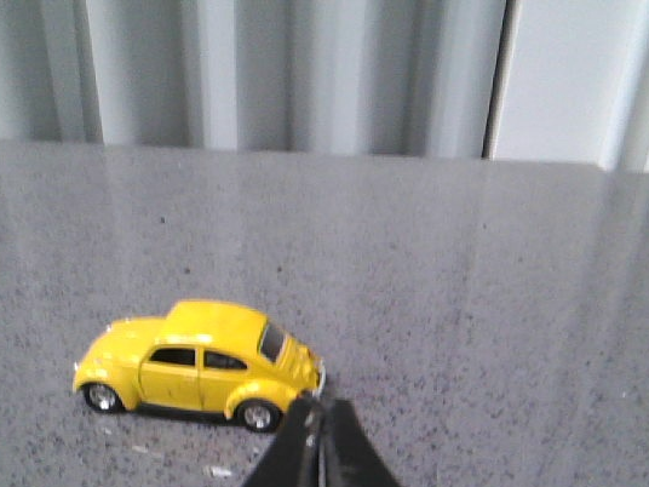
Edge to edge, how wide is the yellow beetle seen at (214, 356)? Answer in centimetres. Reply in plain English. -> The physical width of the yellow beetle seen at (214, 356) comes out to 4.8 centimetres.
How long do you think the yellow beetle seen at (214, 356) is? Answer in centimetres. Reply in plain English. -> Physically, the yellow beetle seen at (214, 356) is about 10.6 centimetres in length.
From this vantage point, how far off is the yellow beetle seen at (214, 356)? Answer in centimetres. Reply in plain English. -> Looking through the camera, the yellow beetle seen at (214, 356) is about 24.6 centimetres away.
